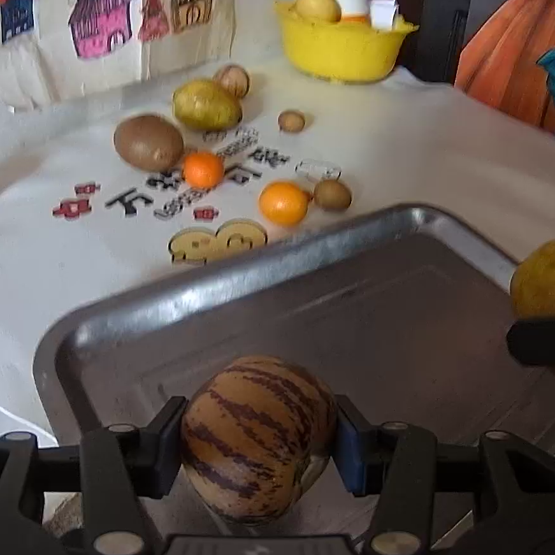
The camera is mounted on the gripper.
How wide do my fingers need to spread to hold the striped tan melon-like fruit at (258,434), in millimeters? roughly 47 mm
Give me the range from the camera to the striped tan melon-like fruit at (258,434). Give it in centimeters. roughly 11.6 cm
